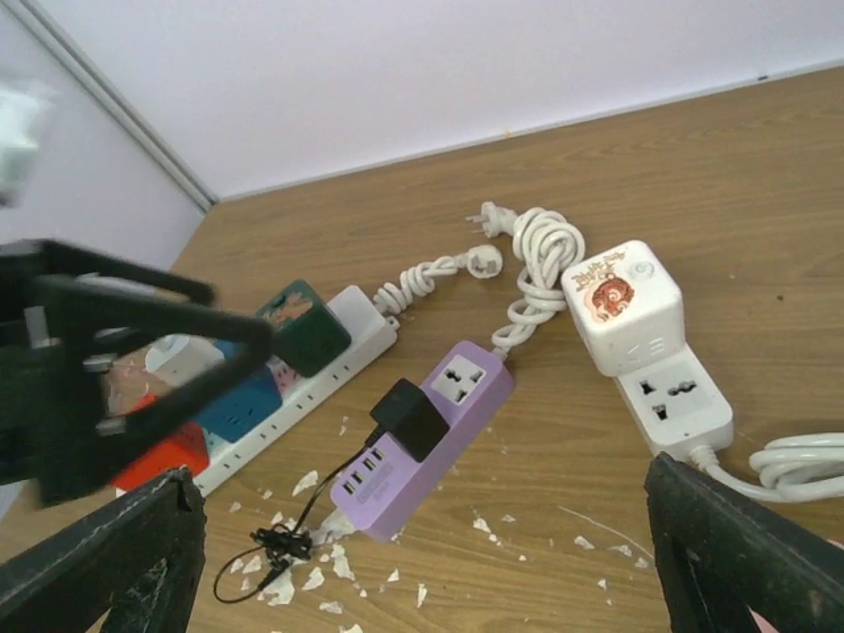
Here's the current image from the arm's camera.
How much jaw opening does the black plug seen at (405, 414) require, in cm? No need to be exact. 3 centimetres
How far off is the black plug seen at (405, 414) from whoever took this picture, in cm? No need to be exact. 33 centimetres
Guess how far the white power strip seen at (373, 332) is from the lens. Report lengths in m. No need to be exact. 0.46 metres
